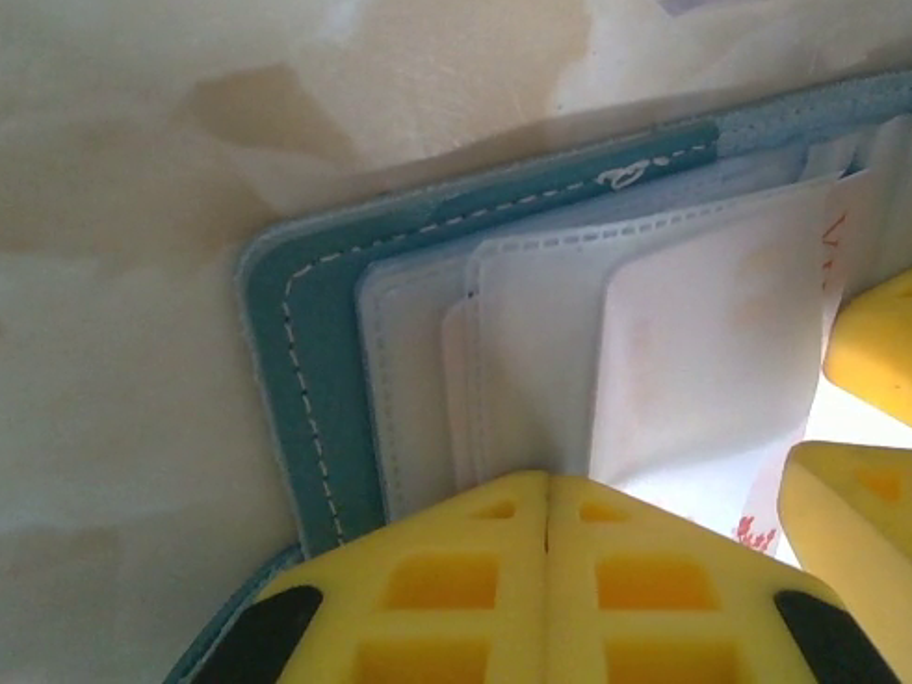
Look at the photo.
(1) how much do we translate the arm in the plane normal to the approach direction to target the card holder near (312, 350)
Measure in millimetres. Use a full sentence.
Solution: The planar move that aligns the end effector with the card holder near (312, 350) is 23 millimetres left and 32 millimetres up.
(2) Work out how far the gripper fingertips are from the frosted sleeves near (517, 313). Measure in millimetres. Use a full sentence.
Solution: The frosted sleeves near (517, 313) lie roughly 31 millimetres from the fingertips.
